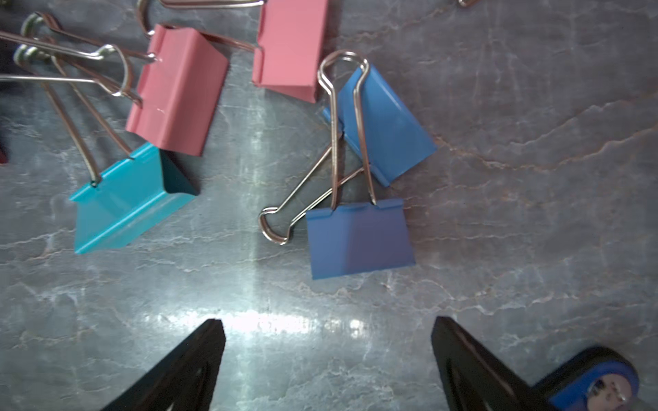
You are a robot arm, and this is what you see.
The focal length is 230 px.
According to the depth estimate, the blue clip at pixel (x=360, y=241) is 0.114 m from the camera.
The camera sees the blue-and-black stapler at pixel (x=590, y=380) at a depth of 0.139 m.
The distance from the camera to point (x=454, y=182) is 0.133 m.
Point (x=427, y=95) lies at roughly 0.127 m from the camera.
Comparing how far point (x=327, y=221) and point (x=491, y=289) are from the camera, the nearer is point (x=327, y=221).
